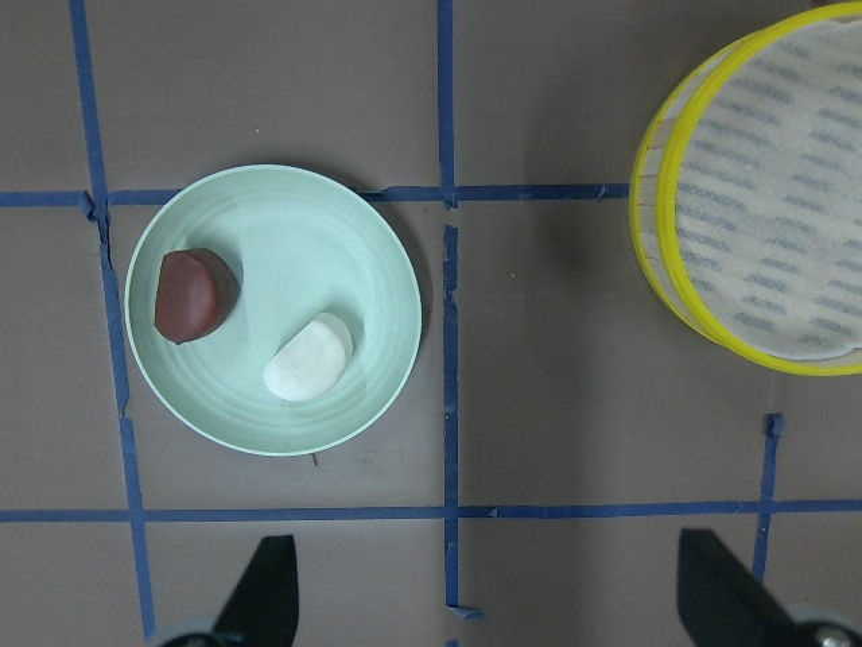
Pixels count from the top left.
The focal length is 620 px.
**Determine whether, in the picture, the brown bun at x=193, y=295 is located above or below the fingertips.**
The brown bun at x=193, y=295 appears above the fingertips in the picture.

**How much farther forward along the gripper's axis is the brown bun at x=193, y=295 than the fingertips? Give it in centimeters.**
25.0 centimeters forward.

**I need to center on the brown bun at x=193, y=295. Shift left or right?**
Left!

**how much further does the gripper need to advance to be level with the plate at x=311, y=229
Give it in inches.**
Approximately 11.1 inches.

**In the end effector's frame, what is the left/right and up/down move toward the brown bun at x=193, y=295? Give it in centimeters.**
It's 17.0 centimeters left and 4.9 centimeters up in the gripper's frame.

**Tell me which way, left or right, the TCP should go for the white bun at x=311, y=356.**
Going by the photo, left.

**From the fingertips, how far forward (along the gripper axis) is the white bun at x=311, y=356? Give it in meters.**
Approx. 0.251 meters.

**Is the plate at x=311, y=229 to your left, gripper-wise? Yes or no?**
yes

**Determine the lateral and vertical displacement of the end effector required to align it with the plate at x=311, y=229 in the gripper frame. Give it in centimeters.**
The alignment correction needed for the plate at x=311, y=229 in the gripper's frame is 9.9 centimeters left and 9.2 centimeters up.

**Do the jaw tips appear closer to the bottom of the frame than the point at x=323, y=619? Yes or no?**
No.

